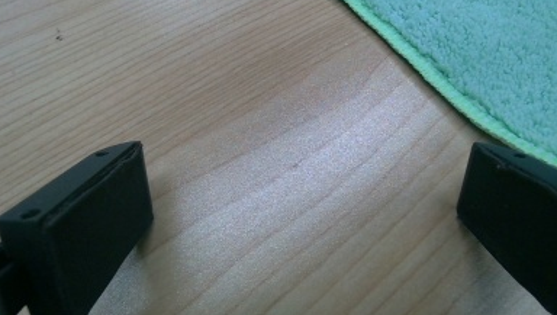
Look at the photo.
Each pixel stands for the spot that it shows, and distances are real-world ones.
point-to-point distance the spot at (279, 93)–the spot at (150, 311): 79 mm
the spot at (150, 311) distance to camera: 86 mm
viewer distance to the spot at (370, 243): 93 mm
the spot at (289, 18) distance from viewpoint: 127 mm
